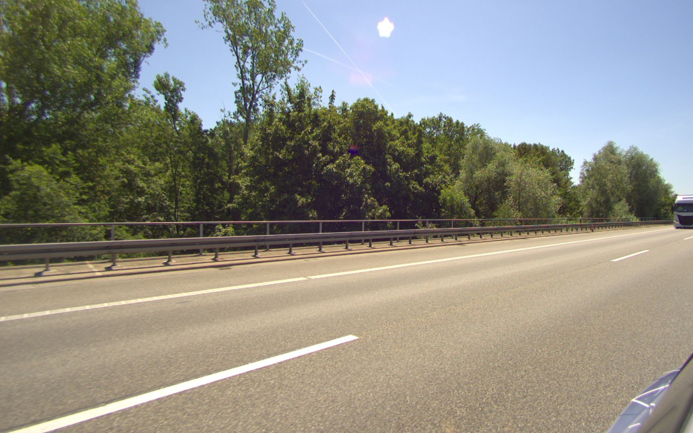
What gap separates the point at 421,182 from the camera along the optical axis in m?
26.2

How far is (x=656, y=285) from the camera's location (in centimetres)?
776

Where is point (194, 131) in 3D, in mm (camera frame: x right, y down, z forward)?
(-12786, -6891, 31390)

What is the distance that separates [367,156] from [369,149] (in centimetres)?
63

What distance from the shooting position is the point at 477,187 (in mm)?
46321

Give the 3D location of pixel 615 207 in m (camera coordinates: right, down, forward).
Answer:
(37.70, -1.24, 52.60)

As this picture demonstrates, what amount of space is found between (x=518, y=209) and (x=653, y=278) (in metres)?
25.6

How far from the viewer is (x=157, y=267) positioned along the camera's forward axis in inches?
376

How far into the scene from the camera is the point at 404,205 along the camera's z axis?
953 inches

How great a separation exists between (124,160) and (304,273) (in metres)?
37.7

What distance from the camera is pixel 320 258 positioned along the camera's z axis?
12078 mm

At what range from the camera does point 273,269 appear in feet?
32.7

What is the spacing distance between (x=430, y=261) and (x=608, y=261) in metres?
5.47

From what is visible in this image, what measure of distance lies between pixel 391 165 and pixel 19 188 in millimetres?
21672

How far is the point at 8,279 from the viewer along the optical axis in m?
7.66

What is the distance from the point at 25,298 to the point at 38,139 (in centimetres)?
2471

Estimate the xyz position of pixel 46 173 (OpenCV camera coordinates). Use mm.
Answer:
(-19466, -2674, 24119)

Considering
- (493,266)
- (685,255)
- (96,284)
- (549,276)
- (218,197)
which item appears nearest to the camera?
(96,284)

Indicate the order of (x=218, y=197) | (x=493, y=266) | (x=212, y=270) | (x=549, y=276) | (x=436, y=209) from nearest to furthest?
(x=549, y=276)
(x=212, y=270)
(x=493, y=266)
(x=436, y=209)
(x=218, y=197)

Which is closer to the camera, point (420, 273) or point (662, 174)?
point (420, 273)

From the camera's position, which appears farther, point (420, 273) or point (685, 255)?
point (685, 255)

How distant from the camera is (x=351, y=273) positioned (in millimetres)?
9281

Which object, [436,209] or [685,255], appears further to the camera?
[436,209]
